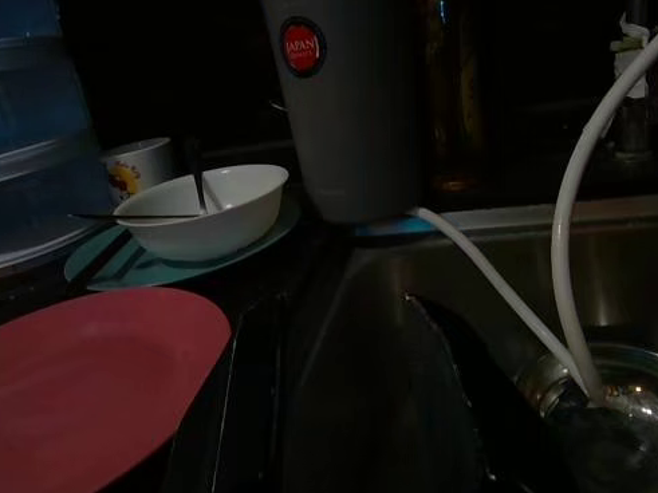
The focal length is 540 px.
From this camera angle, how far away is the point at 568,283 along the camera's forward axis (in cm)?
36.3

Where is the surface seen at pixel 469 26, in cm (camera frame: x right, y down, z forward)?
(12.6, -19.7, 48.5)

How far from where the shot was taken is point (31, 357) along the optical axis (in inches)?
14.11

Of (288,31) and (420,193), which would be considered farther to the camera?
(420,193)

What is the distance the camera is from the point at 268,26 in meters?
0.453

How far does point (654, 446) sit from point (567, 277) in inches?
7.67

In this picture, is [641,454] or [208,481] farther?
[641,454]

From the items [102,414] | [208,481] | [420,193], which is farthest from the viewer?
[420,193]

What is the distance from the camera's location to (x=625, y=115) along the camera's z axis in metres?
0.491

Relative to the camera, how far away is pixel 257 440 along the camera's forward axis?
6.8cm

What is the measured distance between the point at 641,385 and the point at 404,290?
0.214 m

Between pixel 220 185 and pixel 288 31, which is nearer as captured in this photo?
pixel 288 31

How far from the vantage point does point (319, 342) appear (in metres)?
0.393

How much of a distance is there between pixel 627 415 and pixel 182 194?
0.445 m

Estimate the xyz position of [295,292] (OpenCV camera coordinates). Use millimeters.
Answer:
(-25, 34, 398)

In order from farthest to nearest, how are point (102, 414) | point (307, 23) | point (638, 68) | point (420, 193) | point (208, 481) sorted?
point (420, 193)
point (307, 23)
point (638, 68)
point (102, 414)
point (208, 481)

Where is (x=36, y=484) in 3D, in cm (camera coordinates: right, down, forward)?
(-13.5, 11.0, 24.7)

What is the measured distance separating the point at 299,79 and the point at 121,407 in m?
0.293

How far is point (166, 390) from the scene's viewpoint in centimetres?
29.5

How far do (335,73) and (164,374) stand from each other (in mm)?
271

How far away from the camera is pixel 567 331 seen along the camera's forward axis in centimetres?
36.4

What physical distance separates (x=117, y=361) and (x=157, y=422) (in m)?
0.092

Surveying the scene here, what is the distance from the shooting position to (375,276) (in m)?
0.492
